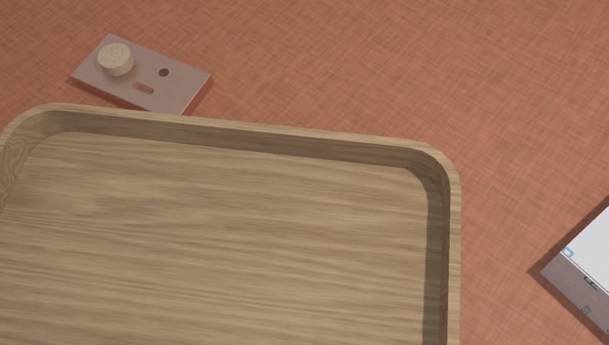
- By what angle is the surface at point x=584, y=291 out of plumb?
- 0°.
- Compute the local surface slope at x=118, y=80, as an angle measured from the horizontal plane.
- 0°.
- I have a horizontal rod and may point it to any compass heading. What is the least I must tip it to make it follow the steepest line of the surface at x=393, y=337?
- 0°.
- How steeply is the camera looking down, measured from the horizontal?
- 61°.
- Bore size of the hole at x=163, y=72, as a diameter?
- 0.3 inches.
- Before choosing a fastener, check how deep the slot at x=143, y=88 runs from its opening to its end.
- 0.2 inches.
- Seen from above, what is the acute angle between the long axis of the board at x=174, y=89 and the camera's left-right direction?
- 28°.
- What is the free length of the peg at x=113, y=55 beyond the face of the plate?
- 0.4 inches.
